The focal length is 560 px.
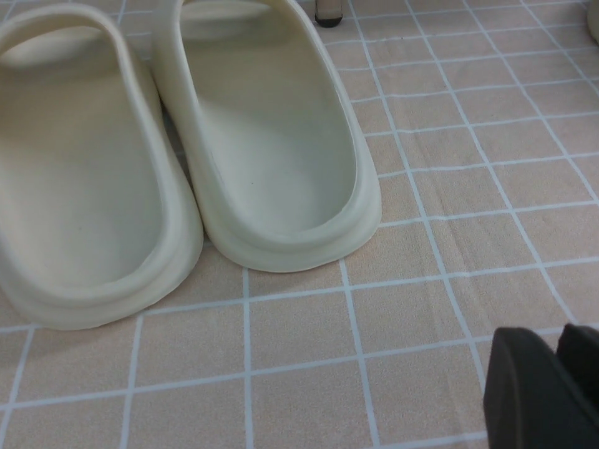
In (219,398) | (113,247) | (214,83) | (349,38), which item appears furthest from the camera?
(349,38)

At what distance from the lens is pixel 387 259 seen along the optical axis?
11.06 inches

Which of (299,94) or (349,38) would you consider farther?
(349,38)

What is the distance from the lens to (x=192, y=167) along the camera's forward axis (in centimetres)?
29.9

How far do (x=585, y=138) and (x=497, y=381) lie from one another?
0.928ft

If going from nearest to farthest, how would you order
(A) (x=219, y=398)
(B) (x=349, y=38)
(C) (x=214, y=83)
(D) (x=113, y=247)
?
(A) (x=219, y=398) < (D) (x=113, y=247) < (C) (x=214, y=83) < (B) (x=349, y=38)

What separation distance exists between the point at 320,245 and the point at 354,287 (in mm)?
26

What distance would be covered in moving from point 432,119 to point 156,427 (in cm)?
24.8

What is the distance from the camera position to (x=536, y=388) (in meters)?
0.091

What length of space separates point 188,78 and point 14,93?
10.5cm

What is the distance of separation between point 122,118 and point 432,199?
7.22 inches

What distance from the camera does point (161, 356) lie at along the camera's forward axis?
0.249m

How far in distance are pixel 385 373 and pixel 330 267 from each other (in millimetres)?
64

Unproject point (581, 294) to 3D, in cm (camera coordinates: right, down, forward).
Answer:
(13.2, 3.3, 25.9)

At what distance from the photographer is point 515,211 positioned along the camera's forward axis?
0.982ft

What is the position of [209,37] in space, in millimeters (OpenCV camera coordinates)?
(-59, -124, 380)

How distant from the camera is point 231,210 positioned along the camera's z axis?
27.0 centimetres

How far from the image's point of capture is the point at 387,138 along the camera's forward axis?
1.151 ft

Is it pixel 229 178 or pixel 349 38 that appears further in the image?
pixel 349 38

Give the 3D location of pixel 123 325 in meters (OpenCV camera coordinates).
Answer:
(-0.080, 0.046, 0.262)

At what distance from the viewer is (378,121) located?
364 mm

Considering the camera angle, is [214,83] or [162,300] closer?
[162,300]

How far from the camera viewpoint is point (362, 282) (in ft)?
0.891
